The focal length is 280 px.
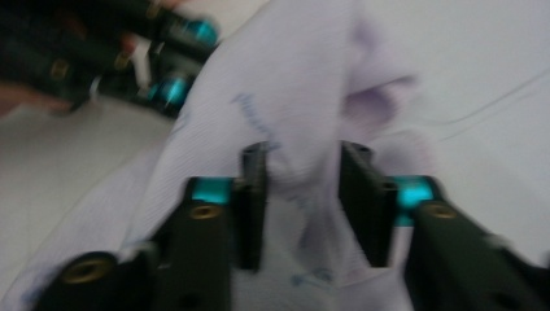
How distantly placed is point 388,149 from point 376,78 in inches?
1.83

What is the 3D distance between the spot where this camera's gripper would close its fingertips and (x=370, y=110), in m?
0.070

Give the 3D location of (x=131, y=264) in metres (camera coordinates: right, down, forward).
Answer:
(-0.027, 0.021, 0.054)

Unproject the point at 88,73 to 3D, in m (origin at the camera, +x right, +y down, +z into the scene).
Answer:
(-0.080, -0.035, 0.121)

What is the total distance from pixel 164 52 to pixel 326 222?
10.6 centimetres

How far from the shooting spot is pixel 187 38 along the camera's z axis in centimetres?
13.8

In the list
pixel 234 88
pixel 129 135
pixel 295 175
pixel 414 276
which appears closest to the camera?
pixel 414 276

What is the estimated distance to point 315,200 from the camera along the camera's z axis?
95 mm

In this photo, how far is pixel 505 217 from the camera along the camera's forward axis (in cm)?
11.9

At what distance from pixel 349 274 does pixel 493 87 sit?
12.7 cm

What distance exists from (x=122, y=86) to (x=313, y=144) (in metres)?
0.090

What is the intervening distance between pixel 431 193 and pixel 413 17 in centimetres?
15.8

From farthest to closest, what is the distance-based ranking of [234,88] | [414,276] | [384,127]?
1. [384,127]
2. [234,88]
3. [414,276]

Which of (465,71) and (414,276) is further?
(465,71)

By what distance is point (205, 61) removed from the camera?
0.136 meters

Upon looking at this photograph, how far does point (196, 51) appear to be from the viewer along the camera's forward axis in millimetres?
136

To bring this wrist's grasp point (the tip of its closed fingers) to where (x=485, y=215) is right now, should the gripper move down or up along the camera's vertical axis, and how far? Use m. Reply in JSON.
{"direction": "down", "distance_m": 0.020}

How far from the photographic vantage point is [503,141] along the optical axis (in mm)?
133

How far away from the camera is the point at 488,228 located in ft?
0.388

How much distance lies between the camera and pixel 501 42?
15.8 centimetres

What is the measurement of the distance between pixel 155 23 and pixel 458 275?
15.4cm

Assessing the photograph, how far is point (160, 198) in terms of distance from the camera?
9.3cm

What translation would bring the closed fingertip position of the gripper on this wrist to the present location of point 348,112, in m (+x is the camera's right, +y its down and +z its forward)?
(0.033, -0.031, 0.047)

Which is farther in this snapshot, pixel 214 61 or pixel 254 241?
pixel 214 61

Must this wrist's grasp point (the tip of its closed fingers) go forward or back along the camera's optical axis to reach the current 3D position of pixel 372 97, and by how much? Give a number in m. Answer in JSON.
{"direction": "forward", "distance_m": 0.048}

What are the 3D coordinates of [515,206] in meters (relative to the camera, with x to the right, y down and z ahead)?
(0.103, 0.022, 0.120)
